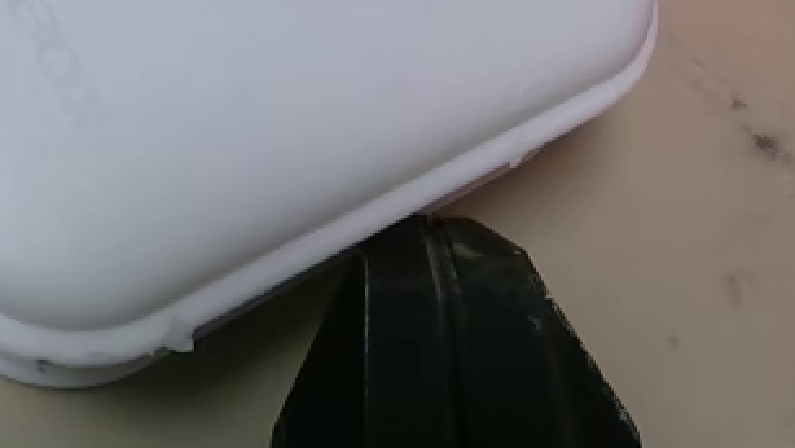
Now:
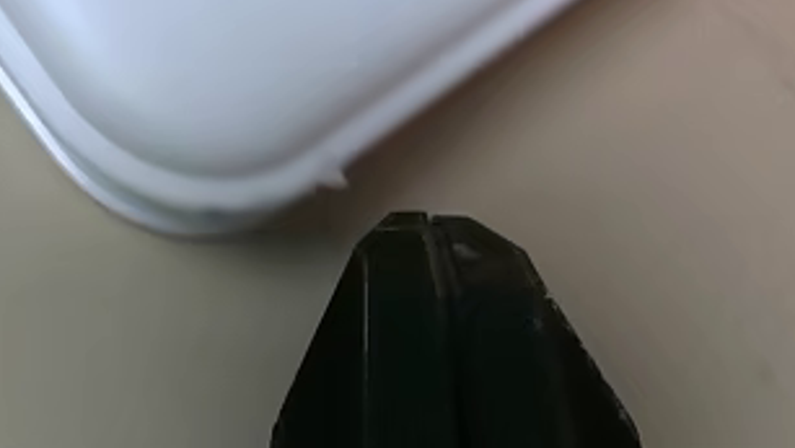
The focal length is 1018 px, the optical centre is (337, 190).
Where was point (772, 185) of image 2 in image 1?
[673, 165]
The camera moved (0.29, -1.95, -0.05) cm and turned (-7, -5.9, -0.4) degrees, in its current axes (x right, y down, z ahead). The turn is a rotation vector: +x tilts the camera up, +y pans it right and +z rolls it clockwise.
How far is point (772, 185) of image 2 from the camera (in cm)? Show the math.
Match in image 1: (673, 165)
Lens distortion: small
With the camera's turn undone = (673, 165) rotated by (7, 5.9, 0.4) degrees = (799, 39)
Parallax in y = 39 - 185 = -146 px
Pixels from centre = 39 - 190 = -151 px
Depth = (focal length * move down - pixels from centre * move ahead) / parallax = (1018 * (-1.95) - (-151) * (-0.05)) / (-146) = (-1985.1 - 7.55) / (-146) = -1992.65 / (-146) = 13.6 cm
